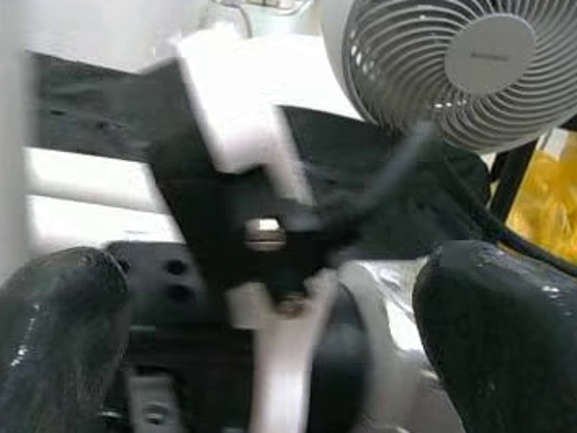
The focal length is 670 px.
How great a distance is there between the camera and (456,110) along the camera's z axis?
61.4cm

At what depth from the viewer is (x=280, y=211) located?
0.13 meters

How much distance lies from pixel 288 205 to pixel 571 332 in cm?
7.0

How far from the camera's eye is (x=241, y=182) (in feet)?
0.43

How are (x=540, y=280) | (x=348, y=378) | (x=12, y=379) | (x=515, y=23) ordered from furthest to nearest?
(x=515, y=23) → (x=348, y=378) → (x=540, y=280) → (x=12, y=379)

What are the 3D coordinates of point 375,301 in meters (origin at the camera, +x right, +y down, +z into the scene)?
(0.023, 0.023, 0.182)

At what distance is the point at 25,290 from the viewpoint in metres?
0.08

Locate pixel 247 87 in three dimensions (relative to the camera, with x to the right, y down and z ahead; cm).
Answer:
(-0.8, -2.5, 13.1)

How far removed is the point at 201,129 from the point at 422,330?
5.5 centimetres

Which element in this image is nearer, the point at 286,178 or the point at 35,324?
the point at 35,324

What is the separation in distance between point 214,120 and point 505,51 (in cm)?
50.2

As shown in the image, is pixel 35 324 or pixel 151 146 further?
pixel 151 146

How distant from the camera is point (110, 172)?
351 millimetres

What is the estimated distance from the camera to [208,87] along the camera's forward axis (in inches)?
5.10

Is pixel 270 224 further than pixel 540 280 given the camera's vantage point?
Yes

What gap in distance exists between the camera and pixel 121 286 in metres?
0.10

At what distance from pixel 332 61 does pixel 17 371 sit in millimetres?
553

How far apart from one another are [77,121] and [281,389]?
1.214 feet

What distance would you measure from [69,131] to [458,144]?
1.181 ft

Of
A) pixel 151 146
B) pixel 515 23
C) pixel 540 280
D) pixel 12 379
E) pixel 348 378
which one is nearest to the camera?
pixel 12 379

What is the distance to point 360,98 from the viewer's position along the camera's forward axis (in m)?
0.60

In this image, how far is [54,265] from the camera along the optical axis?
3.37 inches

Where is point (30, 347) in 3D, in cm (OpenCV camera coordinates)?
(-2.6, 1.3, 6.5)
